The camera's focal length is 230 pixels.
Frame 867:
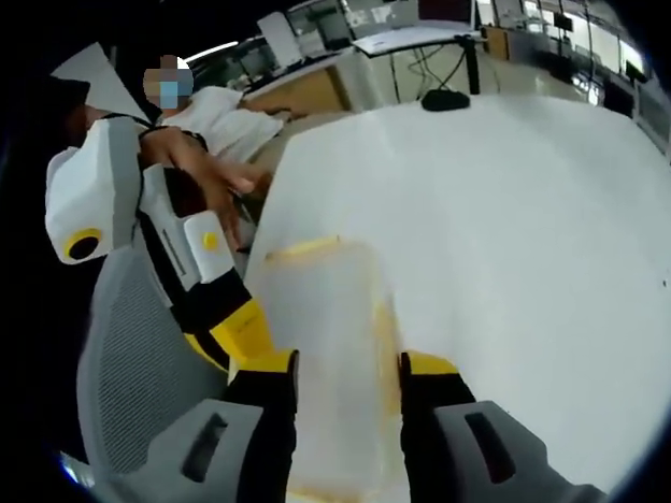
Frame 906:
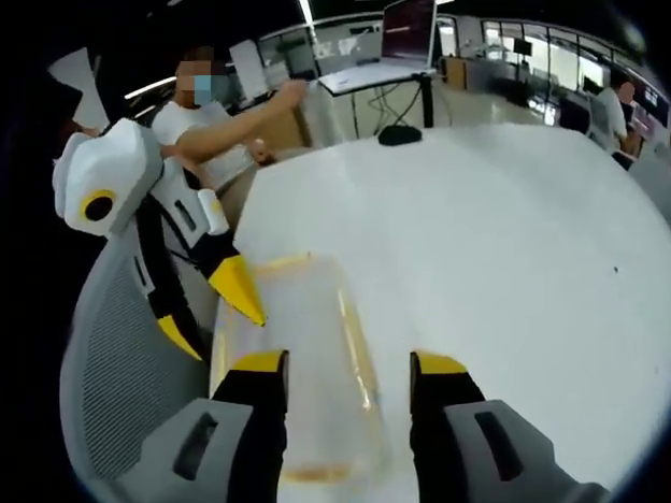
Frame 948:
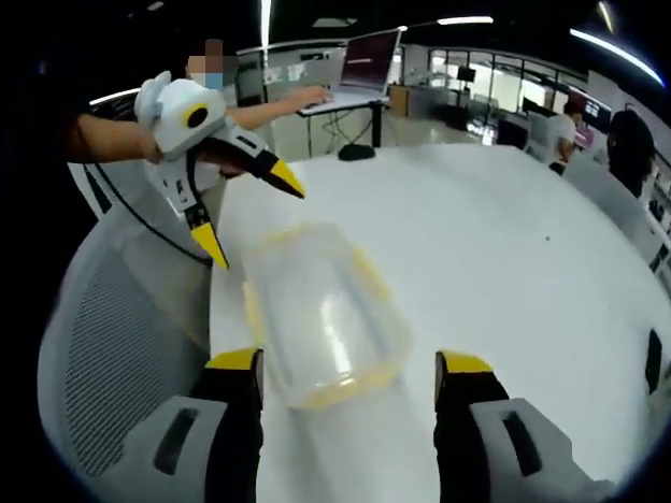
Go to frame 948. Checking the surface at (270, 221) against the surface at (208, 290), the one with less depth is the surface at (208, 290).
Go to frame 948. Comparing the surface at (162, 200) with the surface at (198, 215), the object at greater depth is the surface at (162, 200).
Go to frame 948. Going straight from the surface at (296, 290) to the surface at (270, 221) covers 6.3 inches.
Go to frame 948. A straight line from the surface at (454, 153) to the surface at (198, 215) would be 27.8 inches long.
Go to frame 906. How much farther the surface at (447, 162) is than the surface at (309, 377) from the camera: 6.5 inches.
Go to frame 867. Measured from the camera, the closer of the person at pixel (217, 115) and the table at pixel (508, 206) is the table.
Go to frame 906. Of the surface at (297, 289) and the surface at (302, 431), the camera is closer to the surface at (302, 431).
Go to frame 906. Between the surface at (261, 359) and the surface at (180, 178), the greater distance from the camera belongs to the surface at (180, 178).
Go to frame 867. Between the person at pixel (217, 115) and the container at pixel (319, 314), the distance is 34.1 inches.
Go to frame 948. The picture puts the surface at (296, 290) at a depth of 10.7 inches.
